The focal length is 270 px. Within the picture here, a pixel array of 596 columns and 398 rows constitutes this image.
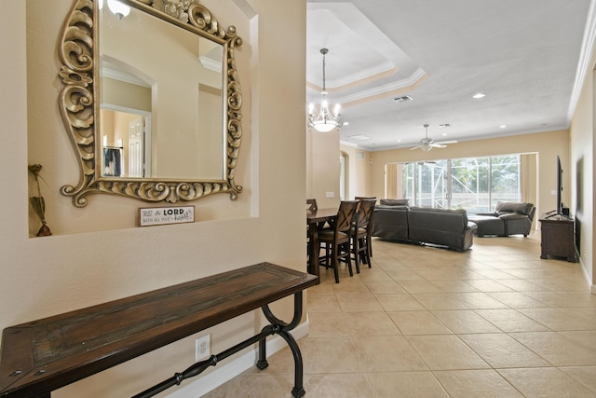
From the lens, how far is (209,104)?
1583 mm

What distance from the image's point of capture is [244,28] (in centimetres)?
173

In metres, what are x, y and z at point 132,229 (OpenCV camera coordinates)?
(-0.76, 0.14, 1.26)

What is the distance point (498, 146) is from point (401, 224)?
453 centimetres

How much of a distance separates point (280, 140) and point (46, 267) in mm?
1396

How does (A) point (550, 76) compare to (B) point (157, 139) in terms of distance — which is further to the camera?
(A) point (550, 76)

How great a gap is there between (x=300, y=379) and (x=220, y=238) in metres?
0.92

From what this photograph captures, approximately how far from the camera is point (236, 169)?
171 cm

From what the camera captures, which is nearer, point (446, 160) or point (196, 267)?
point (196, 267)

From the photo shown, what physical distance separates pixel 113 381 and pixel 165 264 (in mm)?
535

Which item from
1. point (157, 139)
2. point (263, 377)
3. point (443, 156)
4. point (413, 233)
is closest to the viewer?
point (157, 139)

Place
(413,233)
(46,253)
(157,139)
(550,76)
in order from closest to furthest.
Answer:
(46,253) → (157,139) → (550,76) → (413,233)

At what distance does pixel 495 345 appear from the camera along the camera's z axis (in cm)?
203

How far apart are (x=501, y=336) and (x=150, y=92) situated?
2.93 metres

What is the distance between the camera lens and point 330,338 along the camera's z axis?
6.98ft

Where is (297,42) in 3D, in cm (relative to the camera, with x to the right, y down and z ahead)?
(0, -116, 203)

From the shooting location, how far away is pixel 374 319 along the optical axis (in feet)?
8.05

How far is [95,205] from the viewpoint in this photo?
1188mm

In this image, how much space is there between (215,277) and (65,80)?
1110 millimetres

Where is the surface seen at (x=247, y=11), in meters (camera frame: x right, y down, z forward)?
(-0.32, -1.17, 1.72)

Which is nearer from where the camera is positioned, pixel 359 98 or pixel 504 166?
pixel 359 98

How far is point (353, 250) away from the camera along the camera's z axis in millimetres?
3867

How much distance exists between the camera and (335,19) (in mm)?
2898
